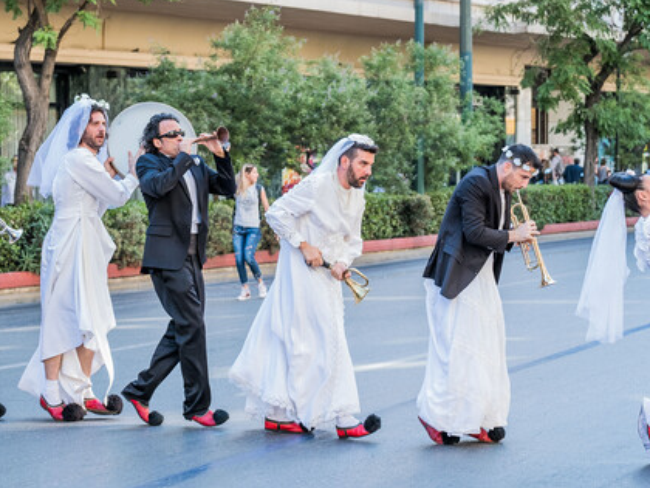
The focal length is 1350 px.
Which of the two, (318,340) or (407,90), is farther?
(407,90)

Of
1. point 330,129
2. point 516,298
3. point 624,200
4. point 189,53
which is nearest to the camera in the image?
point 624,200

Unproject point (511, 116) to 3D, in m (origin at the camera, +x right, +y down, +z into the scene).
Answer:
(6.15, -4.18, 44.47)

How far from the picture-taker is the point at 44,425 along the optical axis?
9.01 metres

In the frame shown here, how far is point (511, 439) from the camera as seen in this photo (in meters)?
8.28

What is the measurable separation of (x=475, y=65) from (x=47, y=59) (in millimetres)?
20566

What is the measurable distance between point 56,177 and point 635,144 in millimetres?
28410

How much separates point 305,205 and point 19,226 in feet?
37.4

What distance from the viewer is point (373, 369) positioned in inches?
440

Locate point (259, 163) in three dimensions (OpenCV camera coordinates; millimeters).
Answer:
(-1260, -1542, 25904)

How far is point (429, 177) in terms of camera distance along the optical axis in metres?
28.8

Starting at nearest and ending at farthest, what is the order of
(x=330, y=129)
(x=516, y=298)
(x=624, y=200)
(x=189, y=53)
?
1. (x=624, y=200)
2. (x=516, y=298)
3. (x=330, y=129)
4. (x=189, y=53)

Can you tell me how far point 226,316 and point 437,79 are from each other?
541 inches

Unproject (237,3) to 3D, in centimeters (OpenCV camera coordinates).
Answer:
(-196, -538, 3029)

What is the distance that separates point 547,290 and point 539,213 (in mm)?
14694

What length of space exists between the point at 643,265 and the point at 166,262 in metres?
2.94

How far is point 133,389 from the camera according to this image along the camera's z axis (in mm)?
8851

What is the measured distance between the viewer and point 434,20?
36.2 m

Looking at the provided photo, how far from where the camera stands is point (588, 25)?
110ft

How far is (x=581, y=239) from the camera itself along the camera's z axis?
30543 millimetres

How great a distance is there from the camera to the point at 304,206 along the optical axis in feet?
27.9

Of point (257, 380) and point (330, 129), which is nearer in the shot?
point (257, 380)

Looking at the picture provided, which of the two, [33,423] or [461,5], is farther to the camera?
[461,5]
